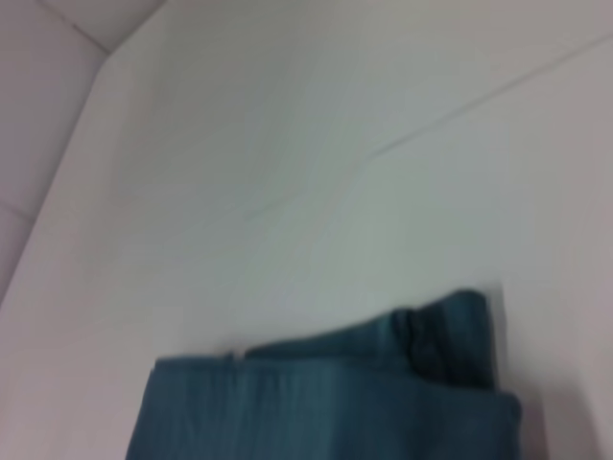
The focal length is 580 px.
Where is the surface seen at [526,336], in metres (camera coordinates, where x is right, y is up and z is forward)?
(0.096, -0.047, 0.256)

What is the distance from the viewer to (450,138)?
0.351m

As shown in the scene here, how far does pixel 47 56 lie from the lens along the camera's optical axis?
3.434 feet

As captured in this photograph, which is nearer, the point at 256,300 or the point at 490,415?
the point at 490,415

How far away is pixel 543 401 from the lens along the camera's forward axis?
0.778ft

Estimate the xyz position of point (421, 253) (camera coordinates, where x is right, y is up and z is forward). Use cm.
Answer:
(6.4, -1.3, 32.2)

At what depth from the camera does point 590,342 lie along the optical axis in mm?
235

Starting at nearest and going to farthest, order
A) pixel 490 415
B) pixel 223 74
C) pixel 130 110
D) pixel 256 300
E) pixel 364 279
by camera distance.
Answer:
pixel 490 415 → pixel 364 279 → pixel 256 300 → pixel 223 74 → pixel 130 110

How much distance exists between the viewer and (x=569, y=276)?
25.6 cm

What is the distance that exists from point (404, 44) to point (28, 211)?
2.462ft

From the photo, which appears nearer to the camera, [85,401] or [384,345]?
[384,345]

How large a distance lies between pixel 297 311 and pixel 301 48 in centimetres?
29.1

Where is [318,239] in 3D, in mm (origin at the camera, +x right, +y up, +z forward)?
(8, -6, 395)

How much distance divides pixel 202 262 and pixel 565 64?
0.310m

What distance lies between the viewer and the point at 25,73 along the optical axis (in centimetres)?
101.0

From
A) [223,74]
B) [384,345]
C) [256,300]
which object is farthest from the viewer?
[223,74]

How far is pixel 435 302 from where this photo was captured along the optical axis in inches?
11.34

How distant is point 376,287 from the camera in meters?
0.333

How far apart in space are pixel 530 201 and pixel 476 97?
0.303 ft

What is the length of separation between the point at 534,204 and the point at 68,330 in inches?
20.26

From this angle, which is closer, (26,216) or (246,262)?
(246,262)

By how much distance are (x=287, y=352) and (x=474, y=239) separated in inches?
5.10

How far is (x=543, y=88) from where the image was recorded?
1.044ft
